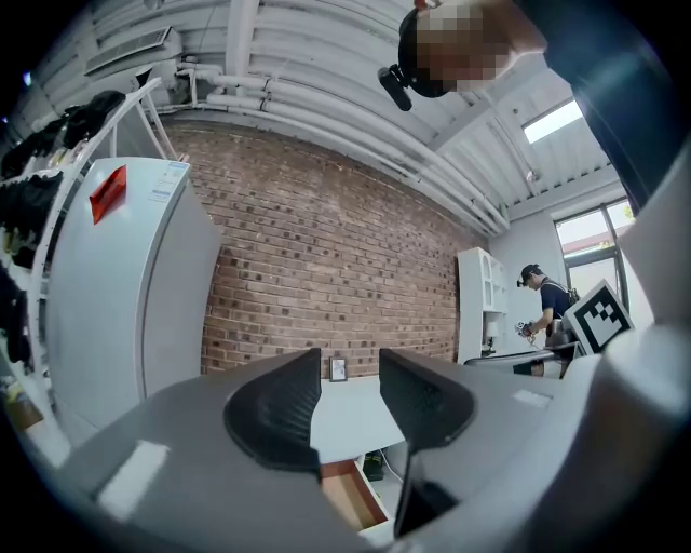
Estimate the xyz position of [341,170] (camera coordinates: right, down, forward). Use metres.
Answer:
(-0.055, -0.844, 1.229)

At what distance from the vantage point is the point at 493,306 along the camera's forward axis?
1.351 metres

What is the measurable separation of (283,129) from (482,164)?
2141 millimetres

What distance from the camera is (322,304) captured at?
3.204 ft

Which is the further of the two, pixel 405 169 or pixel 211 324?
pixel 405 169

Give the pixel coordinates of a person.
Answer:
[555,298]

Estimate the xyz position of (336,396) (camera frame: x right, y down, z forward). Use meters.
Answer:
(-0.060, 0.627, 0.691)

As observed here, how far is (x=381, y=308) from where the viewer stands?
114.5cm

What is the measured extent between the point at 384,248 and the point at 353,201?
0.447m

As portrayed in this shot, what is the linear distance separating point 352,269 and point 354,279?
0.068 m

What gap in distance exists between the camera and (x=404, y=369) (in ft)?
0.247

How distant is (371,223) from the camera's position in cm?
124.6

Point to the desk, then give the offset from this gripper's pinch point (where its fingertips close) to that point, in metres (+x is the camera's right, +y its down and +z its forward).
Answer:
(351, 416), offset (0.005, 0.543, 0.426)

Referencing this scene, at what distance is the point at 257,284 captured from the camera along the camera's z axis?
84.1 centimetres

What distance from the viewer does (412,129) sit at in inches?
48.01

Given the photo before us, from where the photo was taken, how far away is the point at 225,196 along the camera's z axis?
0.828 metres

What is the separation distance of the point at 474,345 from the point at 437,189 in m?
1.621

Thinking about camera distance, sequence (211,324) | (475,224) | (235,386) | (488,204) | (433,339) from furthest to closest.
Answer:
(475,224) > (488,204) > (433,339) > (211,324) > (235,386)

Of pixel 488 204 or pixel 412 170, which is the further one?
pixel 488 204
